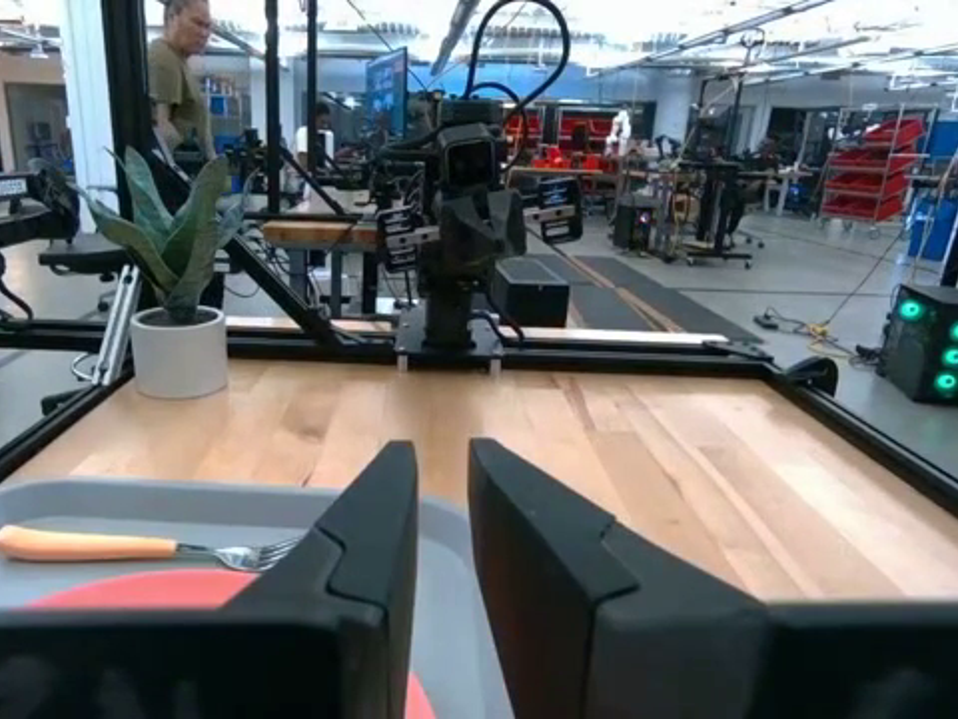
Query: In the wrist camera's image, what's the vertical gap between the handle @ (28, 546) and the gripper's pointing direction, in inches? Number only. Use signs: + is up.
Result: -7.5
Query: Can you confirm the handle lies to the right of the end effector?
Result: Nope.
Query: Would the handle remain out ahead of the end effector after it moves 20 inches forward?
Result: Nope.
